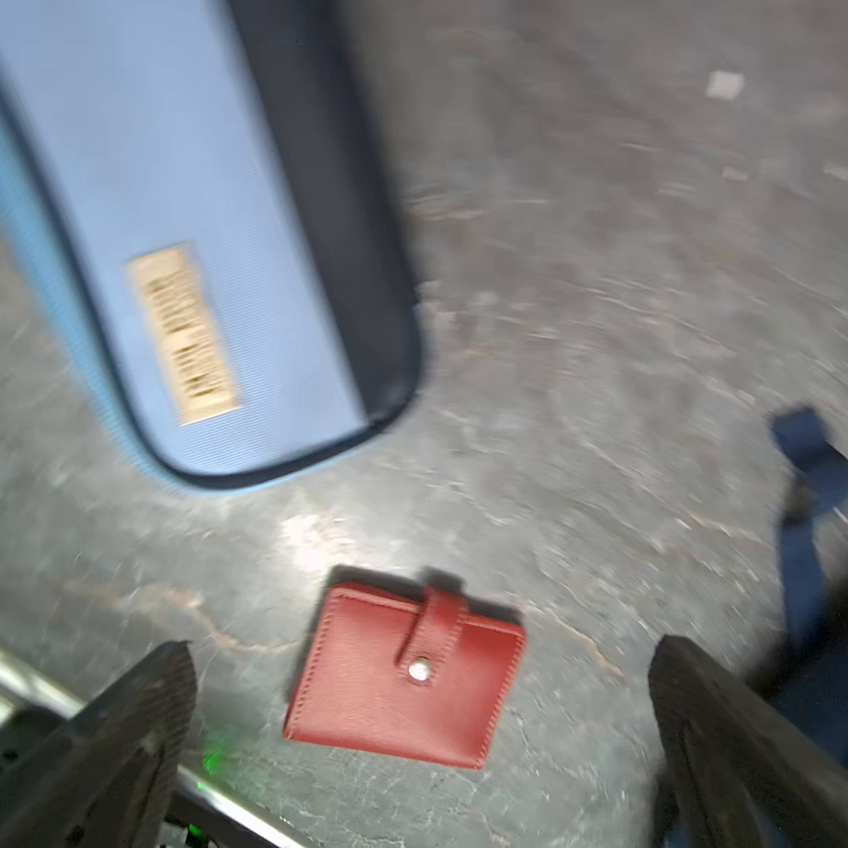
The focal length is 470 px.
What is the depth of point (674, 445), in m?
0.240
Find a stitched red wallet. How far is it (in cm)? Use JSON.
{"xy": [392, 698], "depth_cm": 22.9}
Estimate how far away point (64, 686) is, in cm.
21.1
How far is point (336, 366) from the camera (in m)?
0.157
